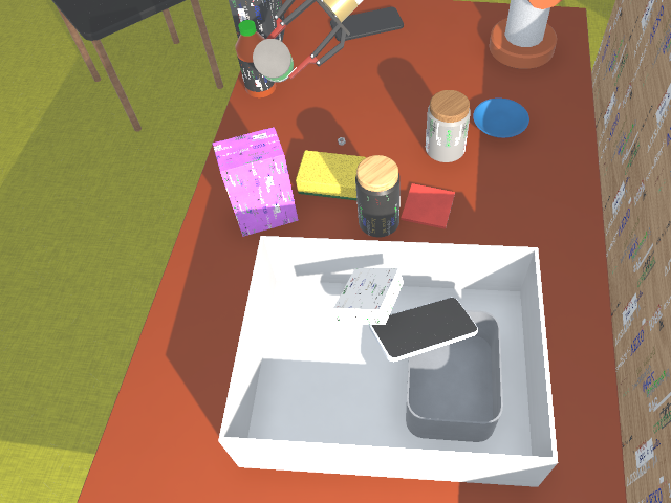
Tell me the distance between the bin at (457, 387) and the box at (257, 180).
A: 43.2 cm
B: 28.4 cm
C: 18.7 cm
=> A: 43.2 cm
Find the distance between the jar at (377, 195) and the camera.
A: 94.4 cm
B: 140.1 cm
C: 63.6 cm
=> A: 94.4 cm
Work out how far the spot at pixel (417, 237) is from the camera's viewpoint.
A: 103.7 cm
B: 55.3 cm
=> A: 103.7 cm
